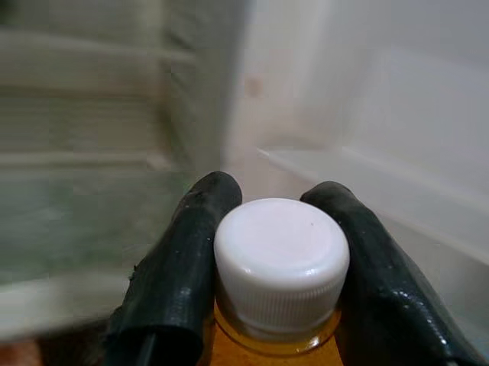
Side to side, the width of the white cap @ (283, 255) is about 26 millimetres.
